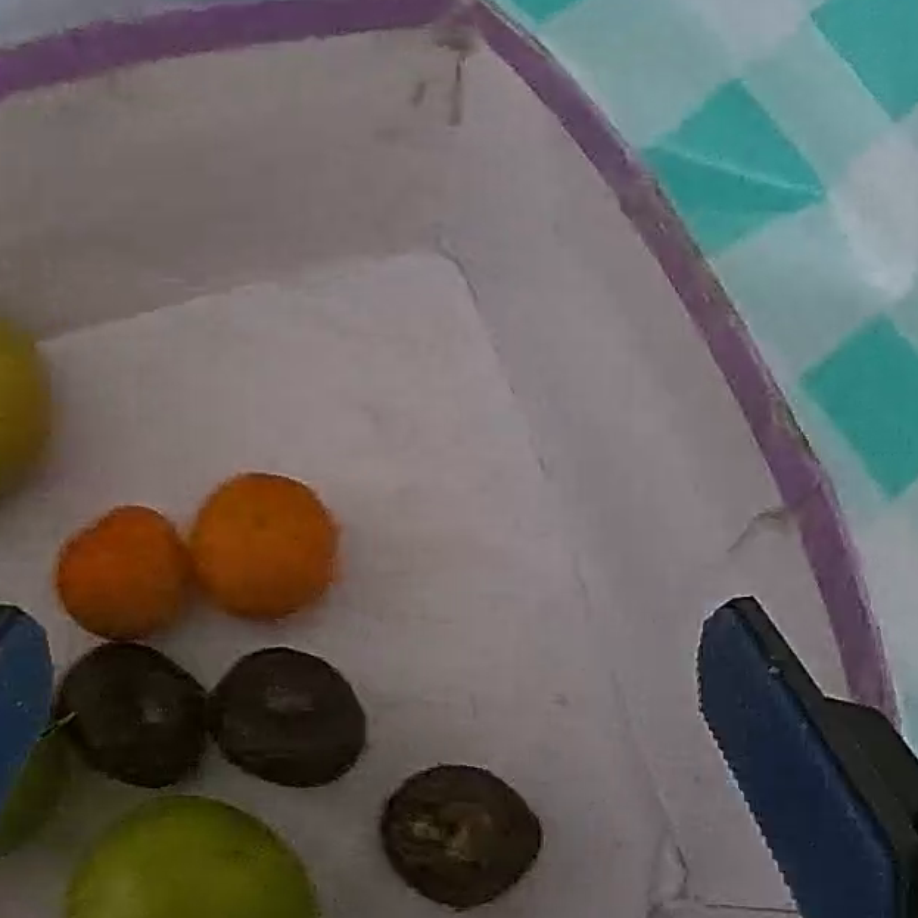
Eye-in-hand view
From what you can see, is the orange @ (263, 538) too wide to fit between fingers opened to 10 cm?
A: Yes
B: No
B
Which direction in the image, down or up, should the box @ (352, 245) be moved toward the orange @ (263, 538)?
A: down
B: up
A
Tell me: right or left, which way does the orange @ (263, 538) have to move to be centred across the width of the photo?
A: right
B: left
A
